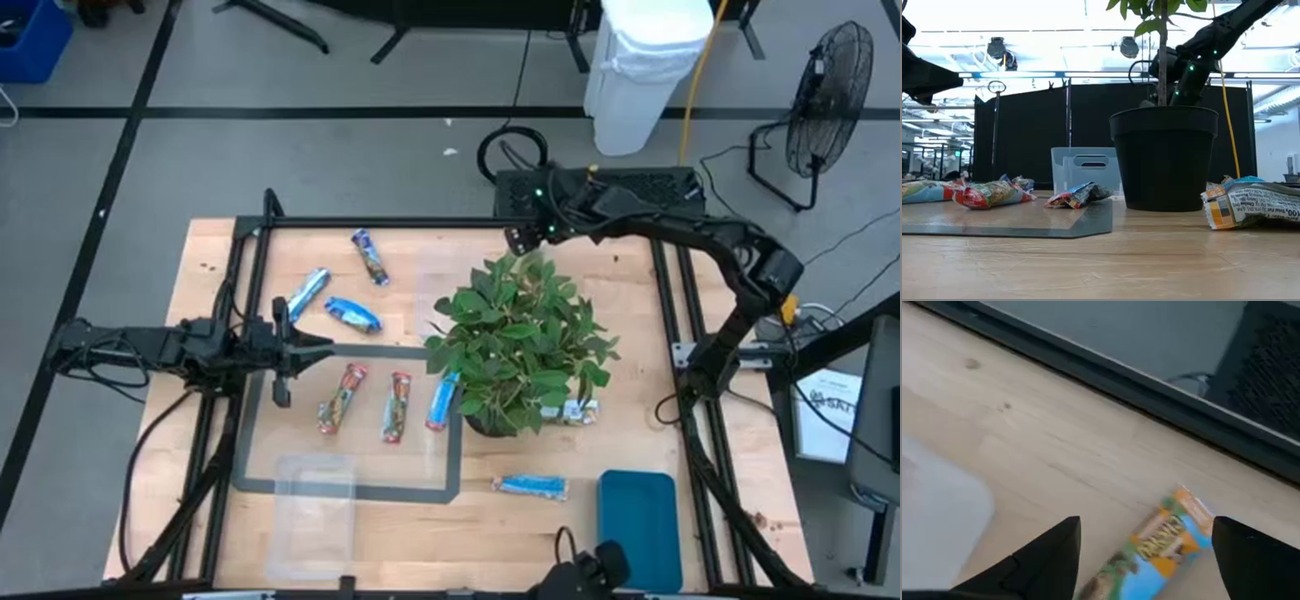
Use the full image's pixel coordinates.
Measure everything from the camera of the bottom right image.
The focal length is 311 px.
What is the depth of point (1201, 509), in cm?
19.7
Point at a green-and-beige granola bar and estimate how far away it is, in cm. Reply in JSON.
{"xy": [1141, 564], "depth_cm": 18.2}
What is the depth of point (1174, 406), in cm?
20.9
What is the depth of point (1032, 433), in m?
0.231
